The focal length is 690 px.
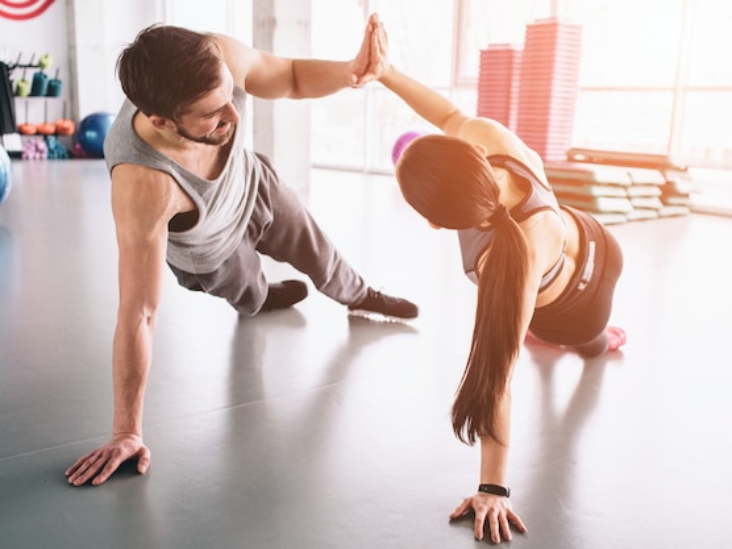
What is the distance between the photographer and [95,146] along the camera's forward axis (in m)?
9.81

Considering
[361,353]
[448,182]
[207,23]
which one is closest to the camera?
[448,182]

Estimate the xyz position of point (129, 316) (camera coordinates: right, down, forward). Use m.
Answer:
(-0.54, 0.10, 1.58)

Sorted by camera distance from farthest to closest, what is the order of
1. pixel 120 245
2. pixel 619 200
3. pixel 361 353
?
pixel 619 200
pixel 361 353
pixel 120 245

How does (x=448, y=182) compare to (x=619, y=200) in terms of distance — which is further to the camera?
(x=619, y=200)

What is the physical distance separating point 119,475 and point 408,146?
3.18 feet

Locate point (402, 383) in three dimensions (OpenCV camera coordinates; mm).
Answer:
(110, 331, 2096)

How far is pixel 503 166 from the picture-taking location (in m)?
1.51

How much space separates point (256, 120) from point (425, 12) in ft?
13.6

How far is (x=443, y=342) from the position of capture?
8.08ft

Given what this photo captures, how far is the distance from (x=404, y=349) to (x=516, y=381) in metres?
0.43

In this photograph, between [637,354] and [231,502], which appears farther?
[637,354]

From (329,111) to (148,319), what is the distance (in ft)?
31.8

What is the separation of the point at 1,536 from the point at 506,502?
38.5 inches

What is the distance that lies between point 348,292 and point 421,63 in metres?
7.15

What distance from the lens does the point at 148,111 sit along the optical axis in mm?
1436

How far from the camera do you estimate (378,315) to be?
109 inches

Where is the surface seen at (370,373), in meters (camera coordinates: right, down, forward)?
(0.01, 0.31, 2.18)

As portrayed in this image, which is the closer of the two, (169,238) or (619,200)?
(169,238)

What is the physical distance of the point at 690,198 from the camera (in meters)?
5.93

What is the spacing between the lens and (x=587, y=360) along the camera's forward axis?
7.60ft

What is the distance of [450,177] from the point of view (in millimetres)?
1269

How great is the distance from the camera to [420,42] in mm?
8939
